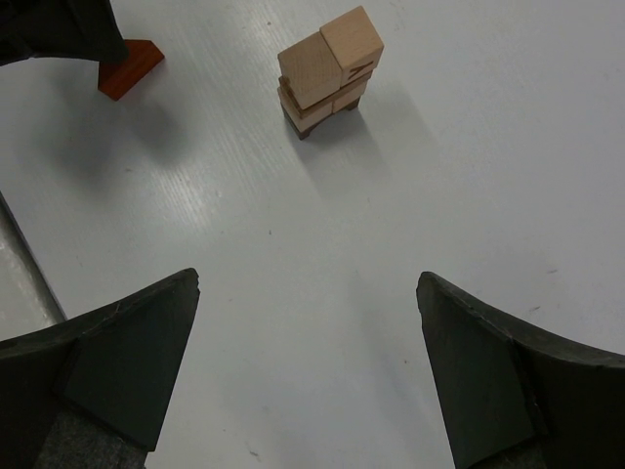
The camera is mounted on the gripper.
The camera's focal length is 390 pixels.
Q: Compared with the red-brown block near (115, 77), which side edge of the frame is the wood block tower near (326, 68) closer to, left or right?
A: Right.
Q: If things can only be pushed rightward in the camera's view, which of the red-brown block near (115, 77) or the wood block tower near (326, 68) should be pushed to widen the gap between them?
A: The wood block tower.
